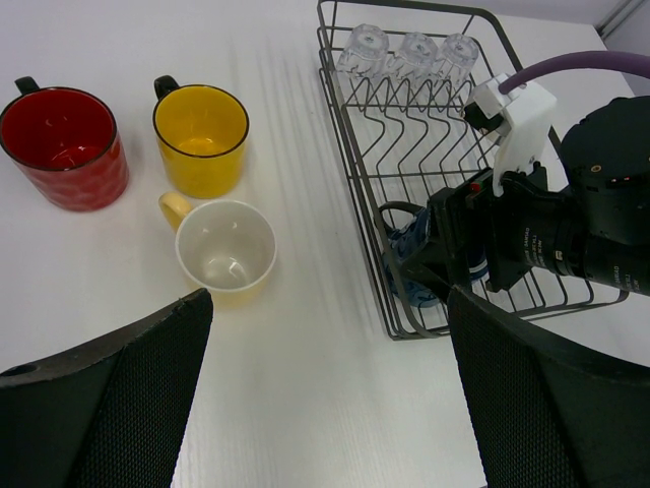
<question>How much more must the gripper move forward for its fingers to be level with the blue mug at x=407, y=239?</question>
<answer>6.7 in</answer>
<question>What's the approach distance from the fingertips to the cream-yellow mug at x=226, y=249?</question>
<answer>6.8 in</answer>
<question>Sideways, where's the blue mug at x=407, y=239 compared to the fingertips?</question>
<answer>Right 3.0 in</answer>
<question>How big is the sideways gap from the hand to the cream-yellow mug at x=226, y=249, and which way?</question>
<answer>Left 4.0 in</answer>
